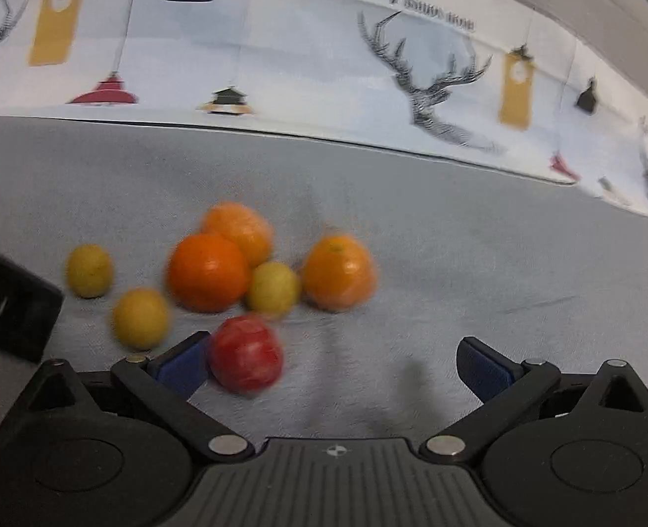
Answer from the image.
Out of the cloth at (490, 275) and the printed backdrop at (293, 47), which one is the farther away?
Of the cloth at (490, 275) and the printed backdrop at (293, 47), the camera is farther from the printed backdrop.
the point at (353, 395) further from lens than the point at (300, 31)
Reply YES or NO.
NO
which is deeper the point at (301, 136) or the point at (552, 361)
Of the point at (301, 136) and the point at (552, 361), the one sitting further away is the point at (301, 136).
